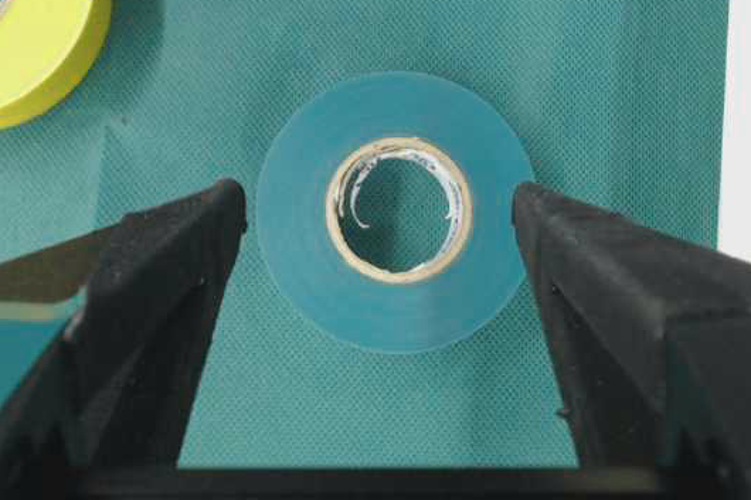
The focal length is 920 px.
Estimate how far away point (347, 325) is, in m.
0.23
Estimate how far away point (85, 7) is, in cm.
23.1
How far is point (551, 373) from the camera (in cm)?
24.4
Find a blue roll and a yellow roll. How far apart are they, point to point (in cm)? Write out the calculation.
Blue roll: pixel (420, 118), depth ≈ 23.5 cm
Yellow roll: pixel (19, 61), depth ≈ 22.7 cm
Offset in the image plane ≈ 10.0 cm
Depth offset = 23.5 - 22.7 = 0.8 cm
Total distance = √(offset in the image plane² + depth offset²) = √(10.0² + 0.8²) = 10.0 cm
